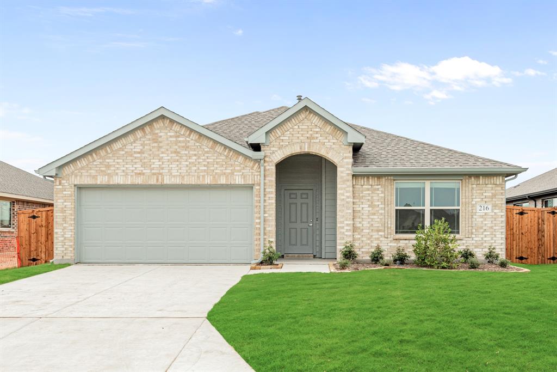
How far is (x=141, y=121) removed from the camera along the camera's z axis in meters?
14.5

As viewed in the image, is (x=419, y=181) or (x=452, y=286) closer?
(x=452, y=286)

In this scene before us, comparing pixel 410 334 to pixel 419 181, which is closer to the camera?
pixel 410 334

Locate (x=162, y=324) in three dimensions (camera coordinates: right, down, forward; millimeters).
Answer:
(-1880, 2246, 7258)

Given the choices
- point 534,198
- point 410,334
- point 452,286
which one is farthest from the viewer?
point 534,198

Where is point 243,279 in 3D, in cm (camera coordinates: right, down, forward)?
(-90, 238, 1145)

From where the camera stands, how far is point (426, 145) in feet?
53.9

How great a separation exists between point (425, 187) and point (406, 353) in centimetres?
969

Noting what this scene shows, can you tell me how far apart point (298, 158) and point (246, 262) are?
429 cm

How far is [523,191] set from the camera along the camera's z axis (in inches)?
1003

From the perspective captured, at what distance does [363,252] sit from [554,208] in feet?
23.5

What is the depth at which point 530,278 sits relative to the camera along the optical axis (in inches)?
415

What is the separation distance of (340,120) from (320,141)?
92 centimetres

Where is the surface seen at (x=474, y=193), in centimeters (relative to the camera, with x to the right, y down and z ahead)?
(631, 25, 1445)

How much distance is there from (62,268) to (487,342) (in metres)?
12.4

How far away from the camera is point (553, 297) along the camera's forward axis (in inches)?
321

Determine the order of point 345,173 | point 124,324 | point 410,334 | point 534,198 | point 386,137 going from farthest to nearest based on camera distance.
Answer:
1. point 534,198
2. point 386,137
3. point 345,173
4. point 124,324
5. point 410,334

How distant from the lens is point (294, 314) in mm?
7387

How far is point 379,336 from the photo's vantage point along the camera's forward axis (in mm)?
6156

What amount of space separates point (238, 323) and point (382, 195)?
28.2 feet

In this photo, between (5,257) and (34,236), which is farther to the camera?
(5,257)

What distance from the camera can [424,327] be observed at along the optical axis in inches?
253

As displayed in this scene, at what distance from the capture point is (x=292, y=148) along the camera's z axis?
1438 cm
